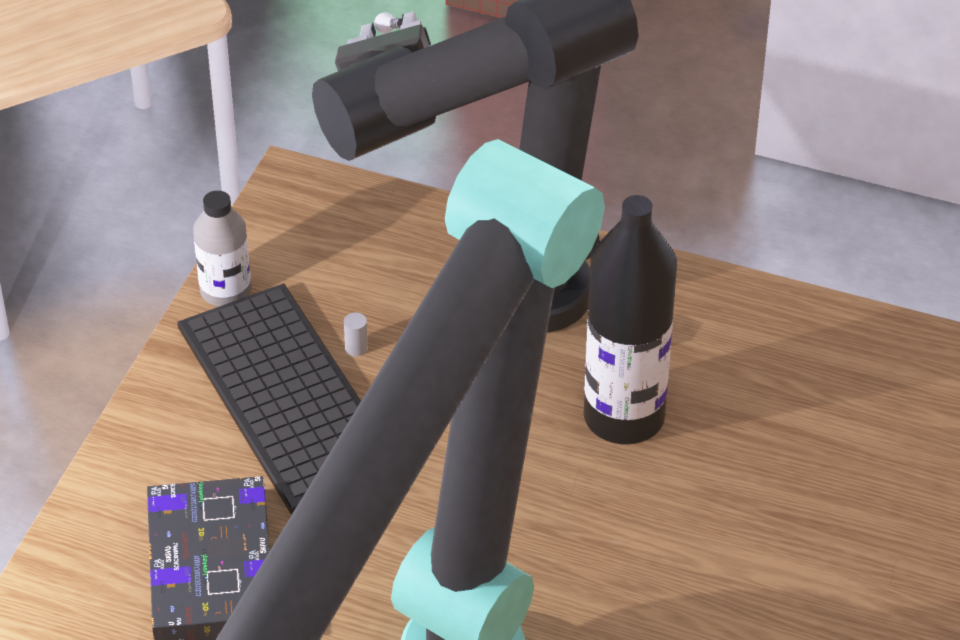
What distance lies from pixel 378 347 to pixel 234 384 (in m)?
0.17

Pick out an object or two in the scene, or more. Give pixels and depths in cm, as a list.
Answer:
- cylinder [355, 334]: 282.1 cm
- keyboard [274, 384]: 279.4 cm

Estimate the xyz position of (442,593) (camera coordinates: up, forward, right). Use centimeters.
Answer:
(-25.7, 243.4, -3.5)

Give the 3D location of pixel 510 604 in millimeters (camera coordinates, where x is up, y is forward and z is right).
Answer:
(-269, 2450, 29)

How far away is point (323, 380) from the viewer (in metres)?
2.80

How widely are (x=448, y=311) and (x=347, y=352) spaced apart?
71.6 centimetres

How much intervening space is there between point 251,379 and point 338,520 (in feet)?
2.43

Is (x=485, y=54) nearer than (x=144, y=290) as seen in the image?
Yes

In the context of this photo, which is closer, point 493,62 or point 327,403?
point 493,62

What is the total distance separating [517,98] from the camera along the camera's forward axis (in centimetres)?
418.1

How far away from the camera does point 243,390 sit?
9.148ft

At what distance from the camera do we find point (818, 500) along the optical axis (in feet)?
8.88

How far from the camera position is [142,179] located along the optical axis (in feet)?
13.29

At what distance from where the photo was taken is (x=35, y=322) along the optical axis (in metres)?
3.84

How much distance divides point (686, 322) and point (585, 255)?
66.9 centimetres

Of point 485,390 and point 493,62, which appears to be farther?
point 493,62

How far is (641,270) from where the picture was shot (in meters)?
2.58

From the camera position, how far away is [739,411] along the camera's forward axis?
279.1cm
